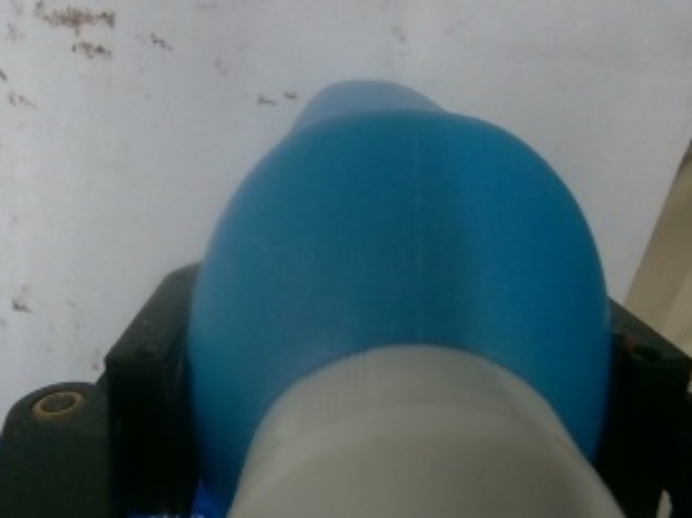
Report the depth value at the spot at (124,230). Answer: 8.8 inches
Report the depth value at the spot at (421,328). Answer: 2.8 inches
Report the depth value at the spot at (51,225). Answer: 8.8 inches
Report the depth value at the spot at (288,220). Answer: 3.0 inches
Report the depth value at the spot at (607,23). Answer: 7.9 inches
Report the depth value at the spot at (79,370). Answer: 9.6 inches
